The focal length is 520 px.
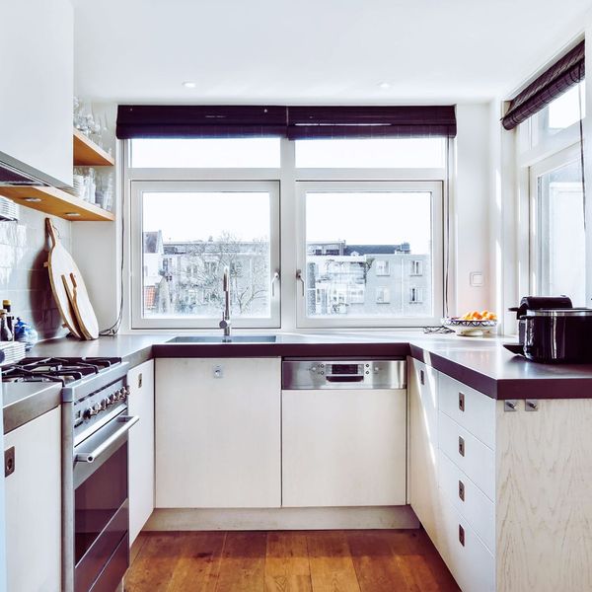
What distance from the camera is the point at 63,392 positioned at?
4.73 ft

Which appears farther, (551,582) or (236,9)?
(236,9)

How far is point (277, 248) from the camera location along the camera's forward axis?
10.4ft

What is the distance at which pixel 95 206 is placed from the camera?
8.84ft

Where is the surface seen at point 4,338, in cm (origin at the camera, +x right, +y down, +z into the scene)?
(-113, 17, 203)

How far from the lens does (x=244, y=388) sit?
2.48m

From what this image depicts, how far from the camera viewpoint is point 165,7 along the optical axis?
2041 mm

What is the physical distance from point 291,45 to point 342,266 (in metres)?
1.30

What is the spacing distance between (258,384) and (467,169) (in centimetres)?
180

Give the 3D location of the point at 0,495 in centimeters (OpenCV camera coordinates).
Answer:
(-52, 35, 92)

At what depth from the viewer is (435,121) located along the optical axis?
3.08 metres

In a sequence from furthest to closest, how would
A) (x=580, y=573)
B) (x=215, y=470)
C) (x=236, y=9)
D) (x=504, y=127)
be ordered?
1. (x=504, y=127)
2. (x=215, y=470)
3. (x=236, y=9)
4. (x=580, y=573)

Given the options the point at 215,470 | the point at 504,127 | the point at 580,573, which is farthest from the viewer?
the point at 504,127

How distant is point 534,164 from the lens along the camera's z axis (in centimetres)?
282

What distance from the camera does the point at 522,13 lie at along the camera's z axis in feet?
6.91

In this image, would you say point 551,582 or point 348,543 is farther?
point 348,543

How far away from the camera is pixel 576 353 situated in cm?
175

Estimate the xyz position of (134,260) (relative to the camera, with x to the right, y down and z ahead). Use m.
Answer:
(-0.97, -0.21, 3.15)

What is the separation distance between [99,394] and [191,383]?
31.2 inches

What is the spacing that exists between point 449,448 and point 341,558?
2.50 feet

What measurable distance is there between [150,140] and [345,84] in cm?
122

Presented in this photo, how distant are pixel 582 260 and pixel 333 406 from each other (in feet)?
4.39

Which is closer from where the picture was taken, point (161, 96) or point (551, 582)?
point (551, 582)
